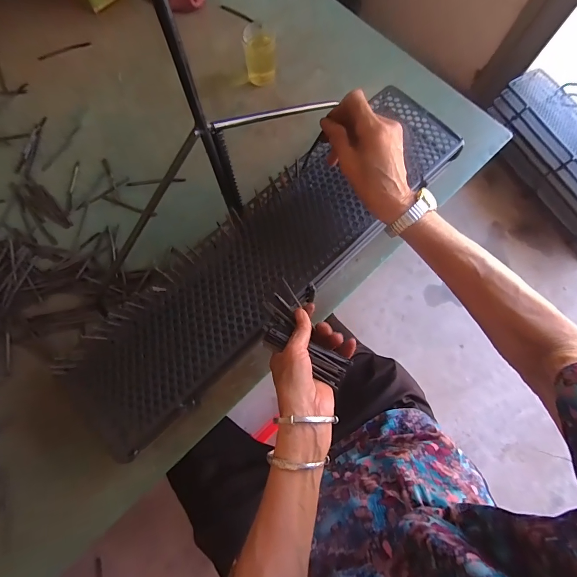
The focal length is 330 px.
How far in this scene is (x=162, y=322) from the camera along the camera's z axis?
41.4 centimetres

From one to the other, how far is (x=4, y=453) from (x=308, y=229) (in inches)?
20.41

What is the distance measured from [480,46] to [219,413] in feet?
5.159

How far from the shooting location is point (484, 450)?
1.045 m

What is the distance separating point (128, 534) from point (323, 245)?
3.681 ft

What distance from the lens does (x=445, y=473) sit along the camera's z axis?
413mm

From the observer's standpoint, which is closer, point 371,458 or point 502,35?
point 371,458

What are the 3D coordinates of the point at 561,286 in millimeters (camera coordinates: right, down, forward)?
(993, -7, 1197)

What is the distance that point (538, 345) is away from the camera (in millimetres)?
332

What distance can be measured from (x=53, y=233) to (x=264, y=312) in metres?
0.388

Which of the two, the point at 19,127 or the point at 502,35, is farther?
the point at 502,35

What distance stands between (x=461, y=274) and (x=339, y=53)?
0.501m

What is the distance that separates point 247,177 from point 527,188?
3.809ft

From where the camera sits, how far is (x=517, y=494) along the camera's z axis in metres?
0.983

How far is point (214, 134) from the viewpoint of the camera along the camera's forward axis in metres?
0.310

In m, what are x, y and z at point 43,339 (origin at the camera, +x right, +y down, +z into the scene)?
(-0.366, 0.076, 0.491)

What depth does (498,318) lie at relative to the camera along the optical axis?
0.355 m

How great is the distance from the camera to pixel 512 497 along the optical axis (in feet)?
3.243

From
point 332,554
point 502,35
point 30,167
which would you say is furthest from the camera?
point 502,35

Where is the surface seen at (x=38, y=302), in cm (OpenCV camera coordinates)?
(-37.7, 2.1, 49.7)

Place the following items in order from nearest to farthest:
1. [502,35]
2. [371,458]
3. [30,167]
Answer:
[371,458]
[30,167]
[502,35]

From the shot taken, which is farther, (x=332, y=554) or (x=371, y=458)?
(x=371, y=458)

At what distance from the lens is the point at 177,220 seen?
21.58 inches
